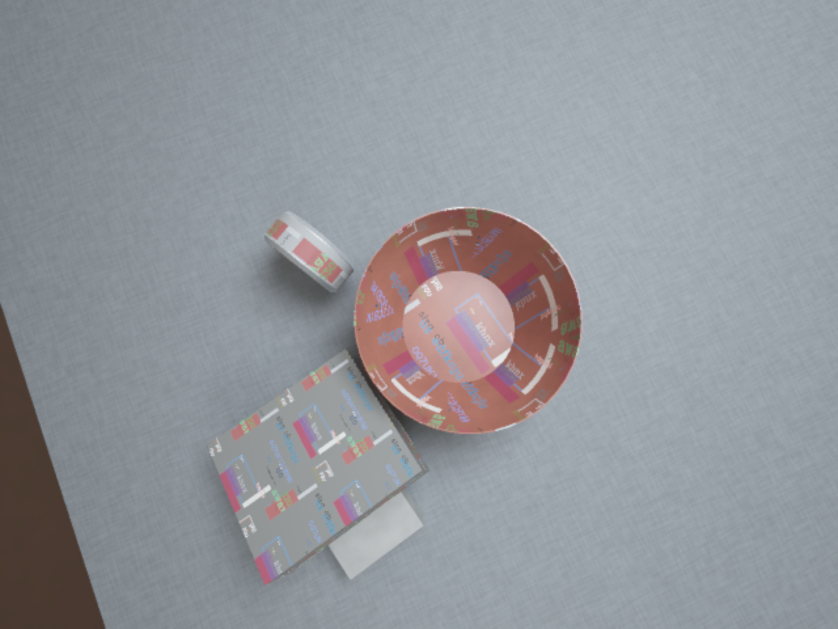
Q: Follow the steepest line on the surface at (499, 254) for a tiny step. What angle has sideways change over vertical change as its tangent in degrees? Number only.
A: 27
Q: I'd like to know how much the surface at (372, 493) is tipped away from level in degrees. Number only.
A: 16
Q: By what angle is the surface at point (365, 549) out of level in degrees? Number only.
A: 0
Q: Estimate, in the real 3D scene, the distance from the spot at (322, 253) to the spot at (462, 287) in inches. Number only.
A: 6.0
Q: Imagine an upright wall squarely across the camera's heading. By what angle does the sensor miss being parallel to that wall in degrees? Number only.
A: 83
